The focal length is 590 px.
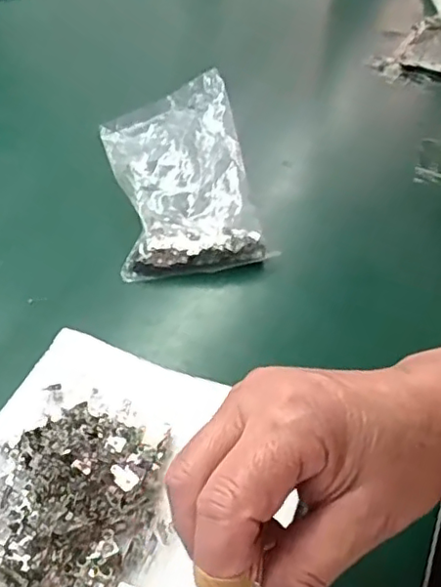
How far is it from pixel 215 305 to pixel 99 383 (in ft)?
0.423

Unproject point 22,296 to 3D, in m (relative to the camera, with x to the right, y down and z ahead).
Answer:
(-0.162, 0.002, 0.460)

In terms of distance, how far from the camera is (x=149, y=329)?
443 millimetres

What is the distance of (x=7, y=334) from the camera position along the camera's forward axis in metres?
0.431

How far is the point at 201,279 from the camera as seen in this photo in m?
0.490

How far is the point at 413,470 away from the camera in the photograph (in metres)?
0.221

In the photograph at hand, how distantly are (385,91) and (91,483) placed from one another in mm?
720

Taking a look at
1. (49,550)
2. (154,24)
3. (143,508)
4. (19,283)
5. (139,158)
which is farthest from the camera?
(154,24)

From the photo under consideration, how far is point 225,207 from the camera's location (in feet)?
1.656

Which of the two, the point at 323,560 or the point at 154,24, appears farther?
the point at 154,24

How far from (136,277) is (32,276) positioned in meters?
0.087

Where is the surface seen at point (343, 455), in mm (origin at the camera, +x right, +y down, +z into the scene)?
(42, 57, 212)

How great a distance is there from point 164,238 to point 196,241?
0.089 feet

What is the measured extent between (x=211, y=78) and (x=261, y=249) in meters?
0.195

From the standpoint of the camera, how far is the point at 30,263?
493 mm

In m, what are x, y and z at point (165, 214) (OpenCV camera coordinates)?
(-0.049, -0.068, 0.505)

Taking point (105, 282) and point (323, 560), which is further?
point (105, 282)

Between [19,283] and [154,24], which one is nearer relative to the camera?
[19,283]

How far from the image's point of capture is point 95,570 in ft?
0.926

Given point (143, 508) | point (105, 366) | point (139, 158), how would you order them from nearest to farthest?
point (143, 508) < point (105, 366) < point (139, 158)

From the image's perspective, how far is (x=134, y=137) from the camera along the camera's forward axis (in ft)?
1.898

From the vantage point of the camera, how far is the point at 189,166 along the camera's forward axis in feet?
1.787

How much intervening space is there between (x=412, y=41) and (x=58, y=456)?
2.721 feet
